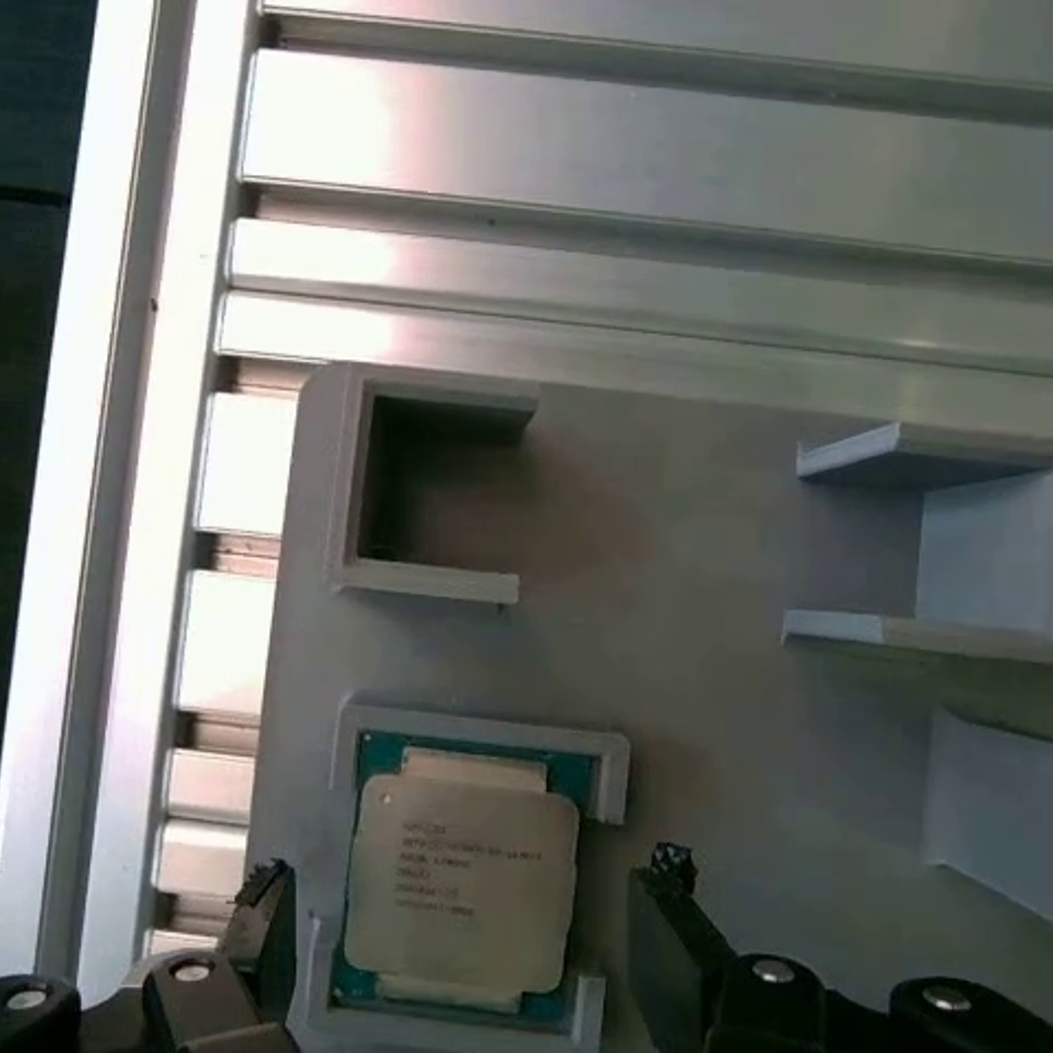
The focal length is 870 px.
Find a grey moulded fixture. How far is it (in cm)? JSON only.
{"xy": [977, 521], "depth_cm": 16.5}
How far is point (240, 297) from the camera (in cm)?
19.6
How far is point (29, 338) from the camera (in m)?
1.046
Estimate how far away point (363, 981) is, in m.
0.170
